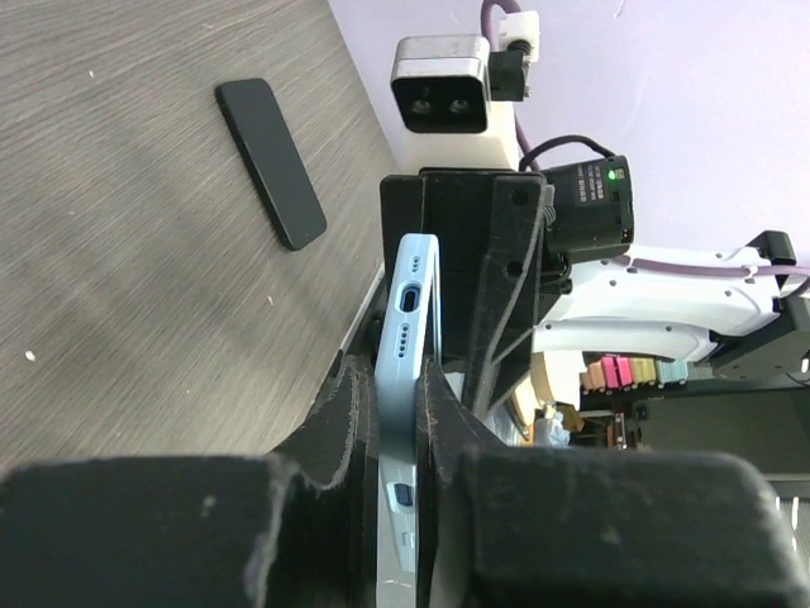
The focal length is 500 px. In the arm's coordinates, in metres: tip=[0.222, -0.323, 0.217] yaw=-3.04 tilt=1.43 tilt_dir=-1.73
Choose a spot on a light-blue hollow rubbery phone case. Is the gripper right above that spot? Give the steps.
Light-blue hollow rubbery phone case: at (414, 284)
Going straight down, the gripper lands at: (25, 423)
Gap right in the image ≈ -0.016 m, ignoring height (the point only appears right of the landing spot because of the viewpoint)
Gap up in the image ≈ 0.017 m
Image right, in the arm's axes = (cos(yaw), sin(yaw)) = (cos(-3.04), sin(-3.04)) = (-0.995, -0.101)
Image up, in the arm's axes = (-sin(yaw), cos(yaw)) = (0.101, -0.995)
Move = gap right * image right + gap up * image up = -0.016 * (-0.995, -0.101) + 0.017 * (0.101, -0.995) = (0.018, -0.015) m
New position = tip + move = (0.222, -0.323) + (0.018, -0.015) = (0.240, -0.338) m
Distance to move = sqrt(0.018^2 + (-0.015)^2) = 0.023 m
Lined up (within 0.02 m)? 0.023 >= 0.02, so no
